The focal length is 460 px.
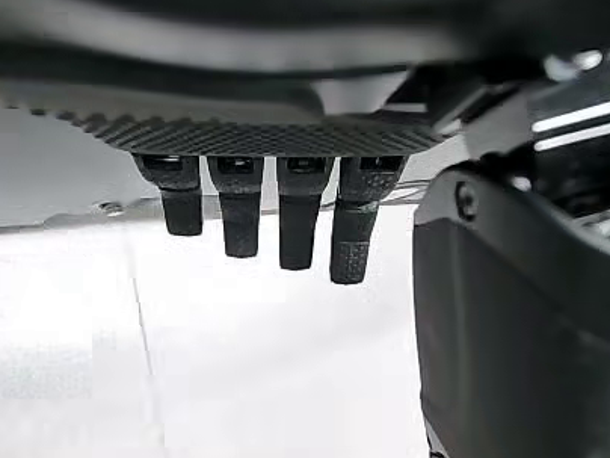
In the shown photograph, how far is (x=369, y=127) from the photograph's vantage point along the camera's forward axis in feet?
0.233

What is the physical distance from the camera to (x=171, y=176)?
122 mm

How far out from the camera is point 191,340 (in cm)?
56.9

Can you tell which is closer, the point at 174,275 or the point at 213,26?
the point at 213,26

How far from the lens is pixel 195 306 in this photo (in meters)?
0.578

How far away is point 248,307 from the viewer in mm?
606

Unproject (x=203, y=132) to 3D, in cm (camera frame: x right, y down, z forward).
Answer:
(-1.6, -1.5, 7.3)

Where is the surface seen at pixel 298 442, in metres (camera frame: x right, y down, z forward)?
(-0.008, 0.295, 0.605)

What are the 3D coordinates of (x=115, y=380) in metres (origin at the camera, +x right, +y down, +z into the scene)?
(-0.233, 0.184, 0.526)

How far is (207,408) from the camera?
1.851 feet

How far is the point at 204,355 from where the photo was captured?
57.3 cm

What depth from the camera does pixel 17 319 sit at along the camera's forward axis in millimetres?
487

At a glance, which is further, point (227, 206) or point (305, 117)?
point (227, 206)

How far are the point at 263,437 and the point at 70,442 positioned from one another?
24.4 cm

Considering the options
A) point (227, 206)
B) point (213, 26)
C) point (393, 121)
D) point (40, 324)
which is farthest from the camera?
point (40, 324)

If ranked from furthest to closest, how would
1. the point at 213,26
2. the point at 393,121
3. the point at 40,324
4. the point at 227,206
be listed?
the point at 40,324
the point at 227,206
the point at 393,121
the point at 213,26

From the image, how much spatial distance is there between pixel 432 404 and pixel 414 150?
44 millimetres

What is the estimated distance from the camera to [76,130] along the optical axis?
0.529 feet

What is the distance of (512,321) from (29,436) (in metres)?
0.586

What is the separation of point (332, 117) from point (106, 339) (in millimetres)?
544

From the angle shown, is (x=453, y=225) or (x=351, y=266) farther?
(x=351, y=266)

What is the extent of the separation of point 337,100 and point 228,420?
1.924 feet
